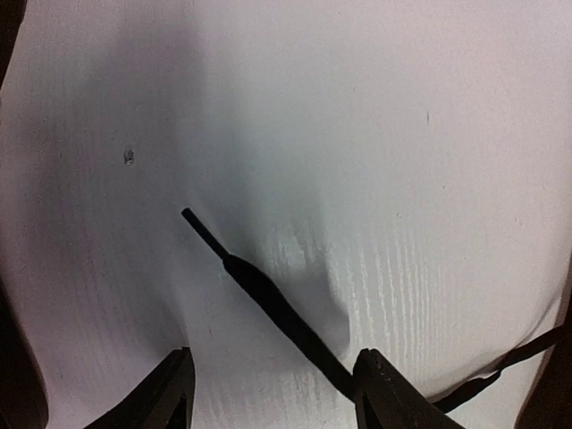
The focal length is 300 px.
Checking: how far is pixel 524,149 from my camera right now? Roughly is fine.
~12 cm.
Checking: how far is pixel 95,34 from my camera right now? Roughly is fine.
~8 cm.
Checking: how far is pixel 383,231 from my camera right now? Roughly is fine.
~10 cm.
Checking: how far is pixel 533,194 from my camera right now? Roughly is fine.
~12 cm.
